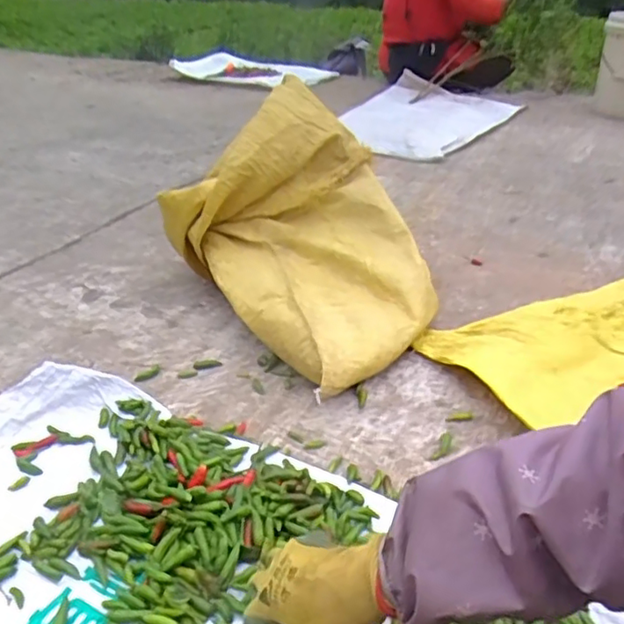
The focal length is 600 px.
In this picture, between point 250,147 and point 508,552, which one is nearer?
point 508,552

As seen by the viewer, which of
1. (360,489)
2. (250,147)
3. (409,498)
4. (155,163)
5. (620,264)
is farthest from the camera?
(155,163)

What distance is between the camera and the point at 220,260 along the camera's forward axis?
3.058ft

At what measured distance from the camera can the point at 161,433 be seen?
696 mm

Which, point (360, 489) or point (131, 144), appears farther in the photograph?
point (131, 144)

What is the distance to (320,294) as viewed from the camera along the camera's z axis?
870 millimetres

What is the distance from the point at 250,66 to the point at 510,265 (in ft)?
5.470

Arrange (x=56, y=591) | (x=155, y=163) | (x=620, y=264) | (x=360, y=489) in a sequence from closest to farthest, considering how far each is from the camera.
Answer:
(x=56, y=591)
(x=360, y=489)
(x=620, y=264)
(x=155, y=163)

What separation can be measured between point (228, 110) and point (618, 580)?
188.8 centimetres

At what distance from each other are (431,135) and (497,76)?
0.996 metres

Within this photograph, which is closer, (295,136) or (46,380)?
(46,380)

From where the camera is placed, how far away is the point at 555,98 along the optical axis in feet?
7.557

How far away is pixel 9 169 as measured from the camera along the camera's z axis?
1574 mm

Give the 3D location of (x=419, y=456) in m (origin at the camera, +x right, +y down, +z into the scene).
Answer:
(0.128, 0.172, 0.716)

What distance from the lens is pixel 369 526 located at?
0.618 m

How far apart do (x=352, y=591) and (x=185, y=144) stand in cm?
154.1

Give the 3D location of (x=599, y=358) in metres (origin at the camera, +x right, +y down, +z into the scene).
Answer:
(0.415, 0.067, 0.869)

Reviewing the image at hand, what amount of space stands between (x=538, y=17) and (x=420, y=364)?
1.733m

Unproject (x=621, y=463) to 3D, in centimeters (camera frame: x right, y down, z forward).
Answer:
(16.4, 8.0, 31.9)

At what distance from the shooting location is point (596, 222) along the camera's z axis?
4.389ft

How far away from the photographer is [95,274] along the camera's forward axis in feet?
3.513

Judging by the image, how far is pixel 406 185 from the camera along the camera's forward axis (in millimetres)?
1455

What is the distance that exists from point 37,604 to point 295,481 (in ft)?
0.857
